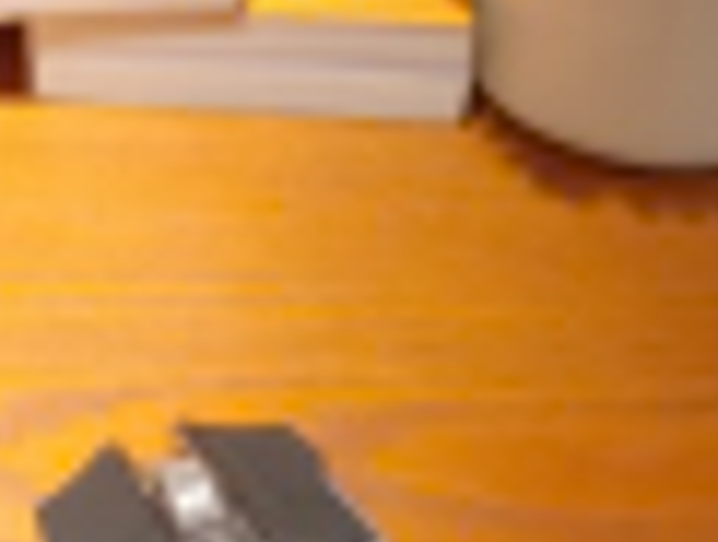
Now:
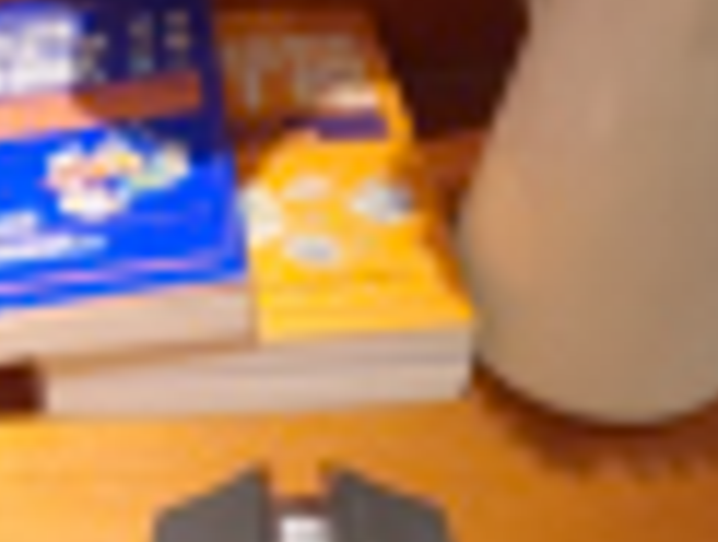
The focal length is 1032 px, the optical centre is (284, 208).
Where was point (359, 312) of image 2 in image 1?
[355, 9]
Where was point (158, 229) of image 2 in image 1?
out of view
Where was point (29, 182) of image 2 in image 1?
out of view
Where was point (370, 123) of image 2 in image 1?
out of view
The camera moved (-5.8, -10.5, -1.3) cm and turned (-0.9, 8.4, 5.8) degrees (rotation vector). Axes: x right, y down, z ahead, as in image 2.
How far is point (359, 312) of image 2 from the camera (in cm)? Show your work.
Match in image 1: (355, 9)
Lens distortion: small
With the camera's turn undone = (355, 9) rotated by (0.9, -8.4, -5.8) degrees = (182, -7)
Shift in y = -7 - 312 = -319 px
Pixels from centre = -7 - 208 = -215 px
Depth = (focal length * move down - pixels from centre * move ahead) / shift = (1032 * (-10.5) - (-215) * (-1.3)) / (-319) = (-10836 - 279.5) / (-319) = -11115.5 / (-319) = 34.8 cm
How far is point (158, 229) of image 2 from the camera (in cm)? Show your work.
Match in image 1: out of view, so can't triangulate
Depth by eye ~ 34.4 cm
